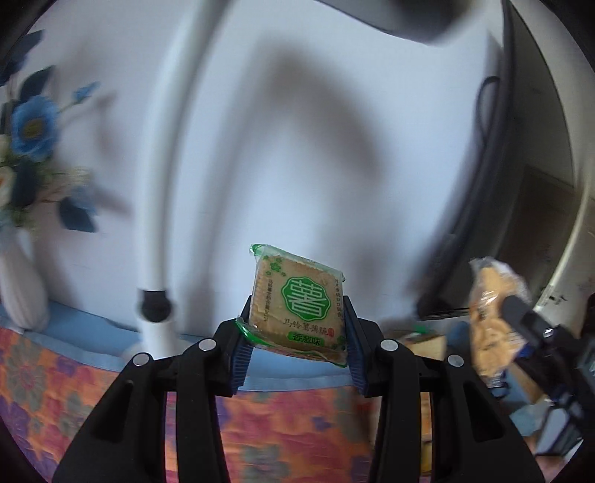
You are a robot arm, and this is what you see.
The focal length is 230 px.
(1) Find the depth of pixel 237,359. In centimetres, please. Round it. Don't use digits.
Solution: Seven centimetres
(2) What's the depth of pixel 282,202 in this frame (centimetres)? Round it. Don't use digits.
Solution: Twenty-two centimetres
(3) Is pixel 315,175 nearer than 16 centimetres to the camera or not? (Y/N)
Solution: N
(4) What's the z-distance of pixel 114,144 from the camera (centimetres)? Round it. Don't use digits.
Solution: Fifteen centimetres
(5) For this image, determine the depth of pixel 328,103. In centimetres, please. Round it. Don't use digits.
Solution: Eighteen centimetres
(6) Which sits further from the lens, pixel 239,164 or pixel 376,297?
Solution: Pixel 376,297
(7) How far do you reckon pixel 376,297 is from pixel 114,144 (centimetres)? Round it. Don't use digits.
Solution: Thirty-seven centimetres
